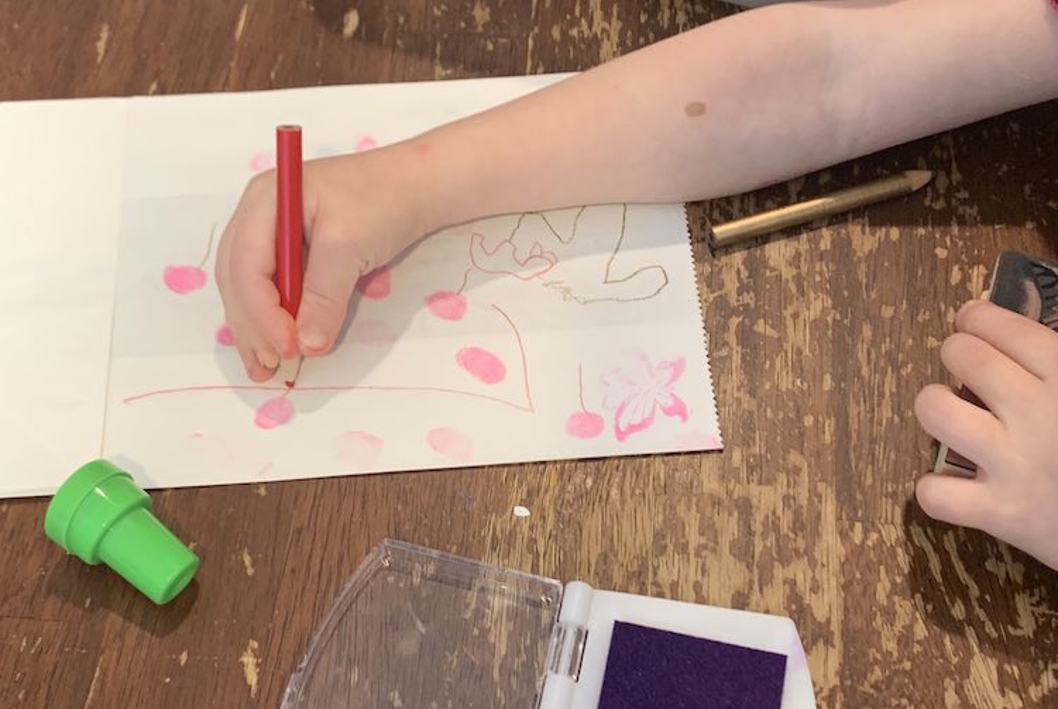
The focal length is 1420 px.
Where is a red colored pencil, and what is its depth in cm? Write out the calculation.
Location: (289, 227)
Opposite edges: (287, 126), (289, 385)
Size in the image = √((289 - 287)² + (385 - 126)²) = 259 px
True size ≈ 8.5 cm
Distance = focal length × true size / size in the image = 1420 × 8.5 / 259 = 46.6 cm
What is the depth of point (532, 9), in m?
0.546
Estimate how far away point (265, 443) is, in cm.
46.8
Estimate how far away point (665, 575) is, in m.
0.442
